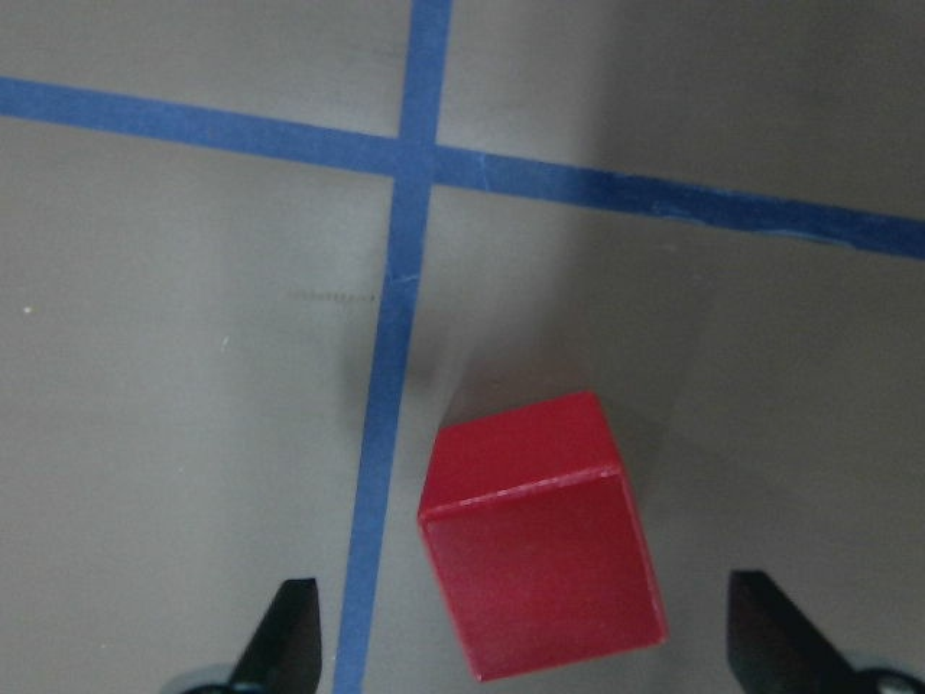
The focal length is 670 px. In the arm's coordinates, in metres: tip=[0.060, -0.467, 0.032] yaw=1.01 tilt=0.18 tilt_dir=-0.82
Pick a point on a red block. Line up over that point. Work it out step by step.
Red block: at (531, 531)
Spot straight below the gripper: (518, 589)
Error right in the picture ≈ 0.002 m
Error up in the picture ≈ 0.021 m
Picture right, in the arm's axes = (cos(yaw), sin(yaw)) = (cos(1.01), sin(1.01)) = (0.532, 0.847)
Picture up, in the arm's axes = (-sin(yaw), cos(yaw)) = (-0.847, 0.532)
Move = error right * picture right + error up * picture up = 0.002 * (0.532, 0.847) + 0.021 * (-0.847, 0.532) = (-0.017, 0.013) m
Goal = tip + move = (0.060, -0.467) + (-0.017, 0.013) = (0.043, -0.454) m
Distance to move = sqrt((-0.017)^2 + 0.013^2) = 0.021 m
Lined up before moving (within 0.02 m)? 0.021 >= 0.02, so no
